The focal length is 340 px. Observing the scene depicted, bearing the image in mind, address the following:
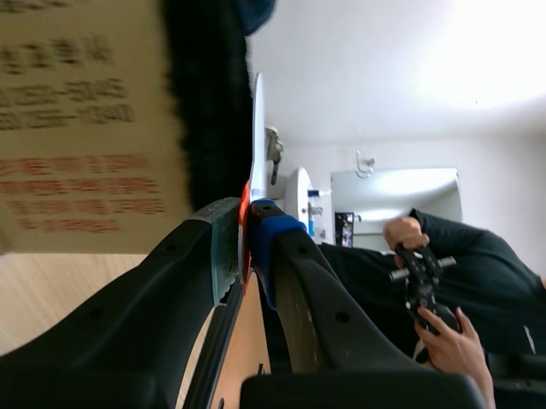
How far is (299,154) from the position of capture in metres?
2.59

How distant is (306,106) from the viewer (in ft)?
6.45

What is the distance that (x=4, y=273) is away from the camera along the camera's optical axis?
0.16 m

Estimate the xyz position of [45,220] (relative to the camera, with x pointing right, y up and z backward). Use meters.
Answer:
(-0.096, -0.007, -0.136)

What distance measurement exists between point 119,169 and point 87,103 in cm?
2.4

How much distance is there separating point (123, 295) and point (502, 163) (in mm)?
2673

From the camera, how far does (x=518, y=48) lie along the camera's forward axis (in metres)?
1.39

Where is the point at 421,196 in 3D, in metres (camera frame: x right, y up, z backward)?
(1.115, 0.047, -2.602)

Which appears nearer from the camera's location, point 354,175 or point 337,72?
point 337,72

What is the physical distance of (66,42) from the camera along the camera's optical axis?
0.09 metres

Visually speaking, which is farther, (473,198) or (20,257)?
(473,198)

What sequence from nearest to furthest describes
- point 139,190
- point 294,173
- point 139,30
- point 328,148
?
point 139,30 < point 139,190 < point 294,173 < point 328,148

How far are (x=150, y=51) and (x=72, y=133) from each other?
42mm

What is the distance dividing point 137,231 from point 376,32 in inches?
57.86

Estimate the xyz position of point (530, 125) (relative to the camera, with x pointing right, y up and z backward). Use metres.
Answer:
(1.563, 0.478, -2.044)

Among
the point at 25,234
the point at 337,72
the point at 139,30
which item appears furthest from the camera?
the point at 337,72

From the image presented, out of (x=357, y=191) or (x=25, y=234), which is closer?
(x=25, y=234)

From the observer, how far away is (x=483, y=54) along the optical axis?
1.44 meters

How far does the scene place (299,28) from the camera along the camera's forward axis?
1339 millimetres

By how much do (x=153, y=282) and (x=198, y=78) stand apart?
61mm

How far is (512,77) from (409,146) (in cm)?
85.8

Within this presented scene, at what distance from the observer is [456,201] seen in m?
2.32

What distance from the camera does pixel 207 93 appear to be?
103 millimetres
